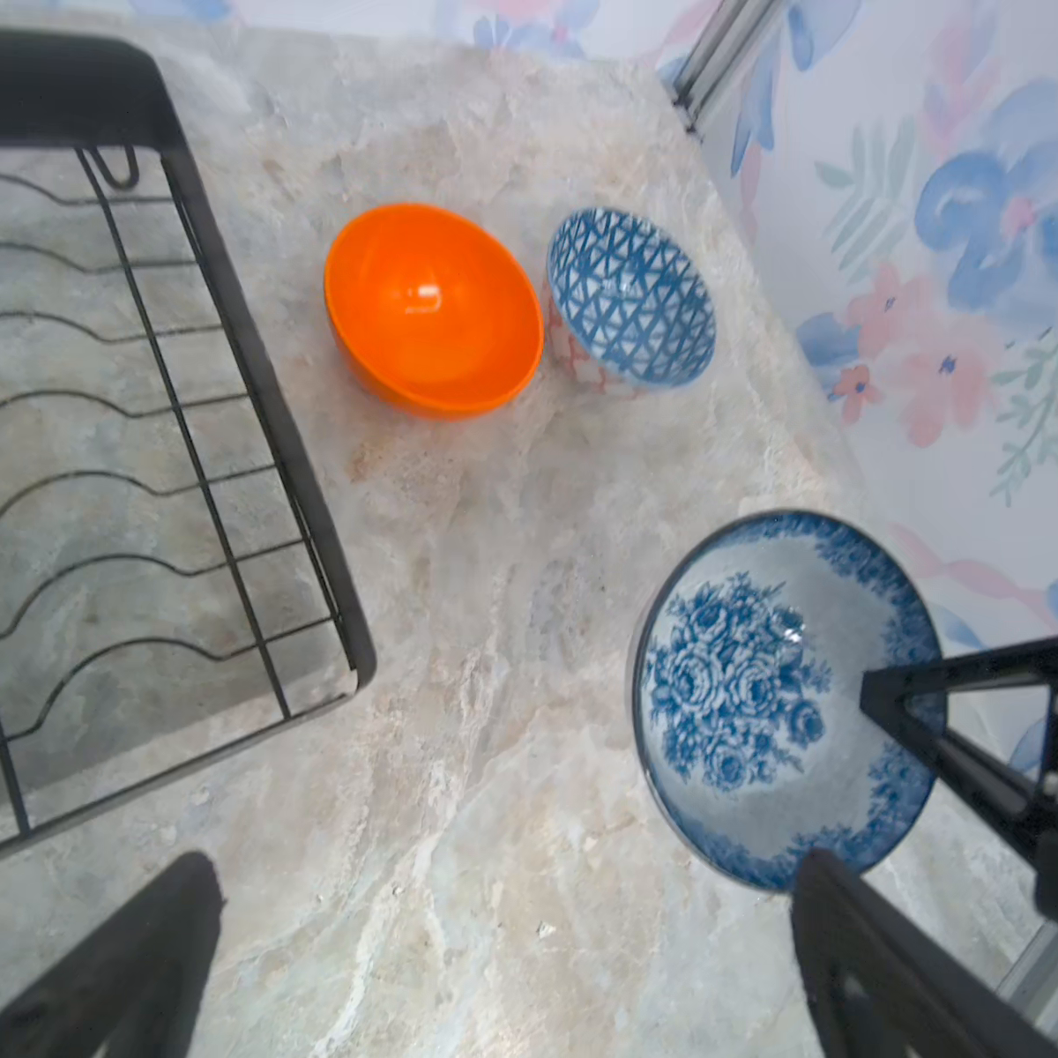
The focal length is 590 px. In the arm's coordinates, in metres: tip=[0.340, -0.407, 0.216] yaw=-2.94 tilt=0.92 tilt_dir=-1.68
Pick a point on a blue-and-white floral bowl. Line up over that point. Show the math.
Blue-and-white floral bowl: at (755, 696)
Where the gripper would land: (334, 836)
Error right in the image: about 0.149 m
Error up in the image: about 0.049 m
Image right, in the arm's axes = (cos(yaw), sin(yaw)) = (cos(-2.94), sin(-2.94)) = (-0.980, -0.200)
Image up, in the arm's axes = (-sin(yaw), cos(yaw)) = (0.200, -0.980)
Move = error right * image right + error up * image up = 0.149 * (-0.980, -0.200) + 0.049 * (0.200, -0.980) = (-0.136, -0.078) m
Target = tip + move = (0.340, -0.407) + (-0.136, -0.078) = (0.204, -0.485) m
Length of the move = sqrt((-0.136)^2 + (-0.078)^2) = 0.157 m
Lined up before moving (within 0.02 m)? 0.157 >= 0.02, so no
